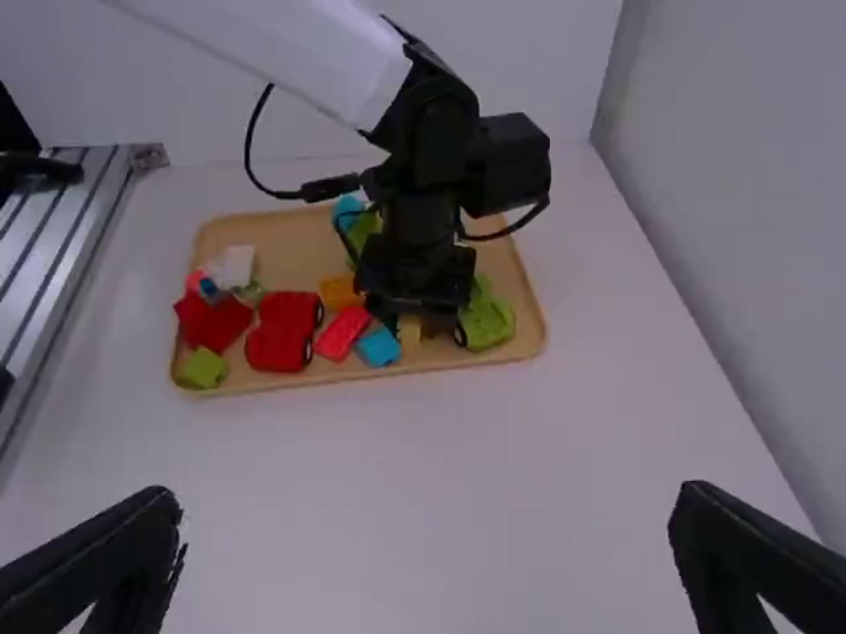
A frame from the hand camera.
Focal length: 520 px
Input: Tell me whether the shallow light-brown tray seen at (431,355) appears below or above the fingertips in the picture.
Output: In the picture, the shallow light-brown tray seen at (431,355) is above the fingertips.
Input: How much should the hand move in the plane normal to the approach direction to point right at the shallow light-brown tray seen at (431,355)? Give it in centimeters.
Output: The gripper should go 0.4 cm to the right and 18.5 cm down.
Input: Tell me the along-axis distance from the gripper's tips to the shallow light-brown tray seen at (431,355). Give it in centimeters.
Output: 38.6 cm ahead.
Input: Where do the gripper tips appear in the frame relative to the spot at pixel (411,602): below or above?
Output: In the frame, the gripper tips are above the spot at pixel (411,602).
